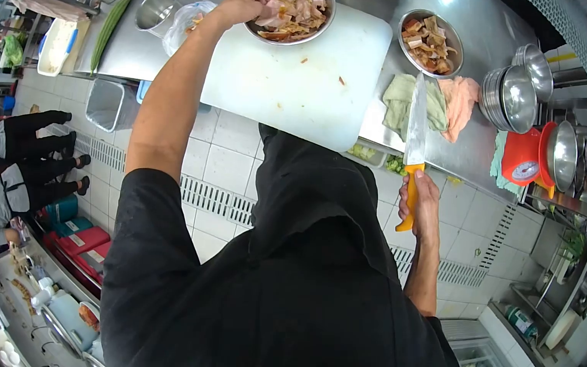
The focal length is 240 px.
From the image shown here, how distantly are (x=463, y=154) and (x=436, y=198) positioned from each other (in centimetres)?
23.9

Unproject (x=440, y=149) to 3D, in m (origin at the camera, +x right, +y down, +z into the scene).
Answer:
(0.366, -0.083, 0.499)

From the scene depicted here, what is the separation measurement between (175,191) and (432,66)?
0.566 meters

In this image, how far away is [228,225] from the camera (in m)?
1.504

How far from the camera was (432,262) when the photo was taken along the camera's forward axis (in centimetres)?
36.4

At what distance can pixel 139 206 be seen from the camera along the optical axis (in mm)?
198

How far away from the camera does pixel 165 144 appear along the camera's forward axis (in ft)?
0.856

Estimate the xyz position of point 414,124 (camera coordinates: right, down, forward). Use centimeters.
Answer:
(23.3, -11.2, 40.0)

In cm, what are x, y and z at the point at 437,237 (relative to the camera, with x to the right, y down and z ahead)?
(26.3, 10.0, 36.6)

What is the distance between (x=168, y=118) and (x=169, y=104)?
19 mm

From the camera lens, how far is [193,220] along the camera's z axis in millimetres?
1552

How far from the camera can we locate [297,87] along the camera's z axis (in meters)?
0.482

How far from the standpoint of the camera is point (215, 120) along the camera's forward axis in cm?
138.2

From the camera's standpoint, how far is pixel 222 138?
1.418m

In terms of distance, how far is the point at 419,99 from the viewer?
0.385 metres
